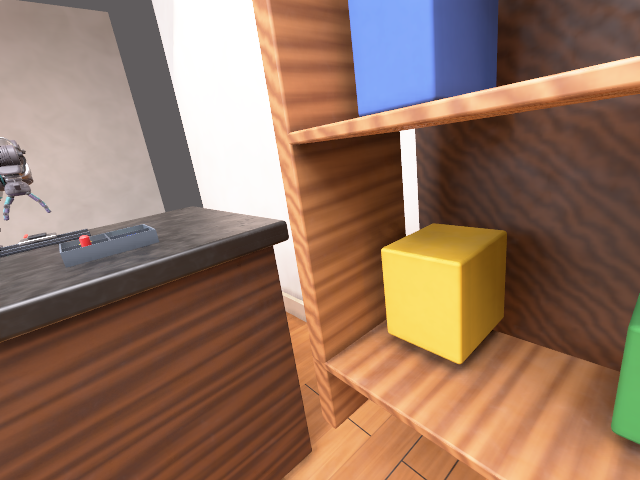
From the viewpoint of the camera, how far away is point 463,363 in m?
0.64

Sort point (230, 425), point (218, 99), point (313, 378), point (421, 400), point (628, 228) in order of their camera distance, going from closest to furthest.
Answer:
point (421, 400) < point (628, 228) < point (230, 425) < point (313, 378) < point (218, 99)

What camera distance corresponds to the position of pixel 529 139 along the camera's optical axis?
2.257 feet

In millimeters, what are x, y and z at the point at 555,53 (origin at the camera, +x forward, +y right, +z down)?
(614, 470, -372)

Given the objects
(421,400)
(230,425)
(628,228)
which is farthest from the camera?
(230,425)

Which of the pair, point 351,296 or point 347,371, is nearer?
point 347,371

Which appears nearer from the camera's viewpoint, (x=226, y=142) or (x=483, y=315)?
(x=483, y=315)

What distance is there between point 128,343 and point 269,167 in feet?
4.26

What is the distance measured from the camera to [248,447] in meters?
0.90

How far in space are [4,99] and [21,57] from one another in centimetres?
56.8

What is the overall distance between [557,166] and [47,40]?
5.71 m

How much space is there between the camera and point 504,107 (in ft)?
0.97

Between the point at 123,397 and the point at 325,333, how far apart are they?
0.46m

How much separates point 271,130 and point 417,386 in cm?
144.8

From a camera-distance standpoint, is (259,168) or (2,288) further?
(259,168)

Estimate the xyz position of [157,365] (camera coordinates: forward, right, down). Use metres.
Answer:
(0.704, -0.371, 0.287)

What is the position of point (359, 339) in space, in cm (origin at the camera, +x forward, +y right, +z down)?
(76.6, 9.8, 24.8)

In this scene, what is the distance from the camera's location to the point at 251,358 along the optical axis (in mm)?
867

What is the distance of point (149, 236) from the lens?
0.78 meters

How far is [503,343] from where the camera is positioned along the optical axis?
2.237ft

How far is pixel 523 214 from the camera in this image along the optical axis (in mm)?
740

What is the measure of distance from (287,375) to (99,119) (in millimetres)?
5070

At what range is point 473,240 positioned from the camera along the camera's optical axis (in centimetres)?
64.0
